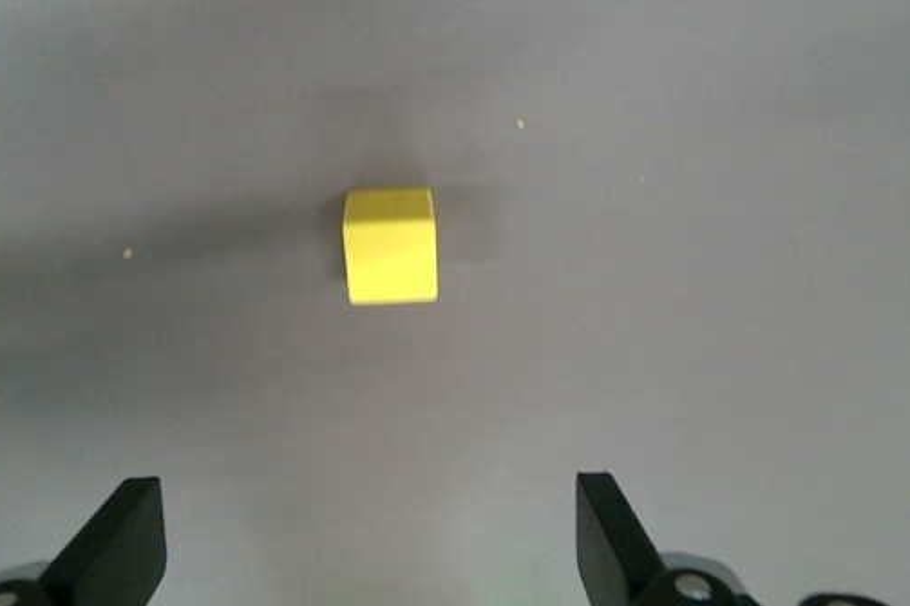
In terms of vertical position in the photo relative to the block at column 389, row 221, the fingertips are further down.
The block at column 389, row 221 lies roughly 220mm from the fingertips.
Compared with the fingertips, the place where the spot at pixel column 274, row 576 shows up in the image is lower.
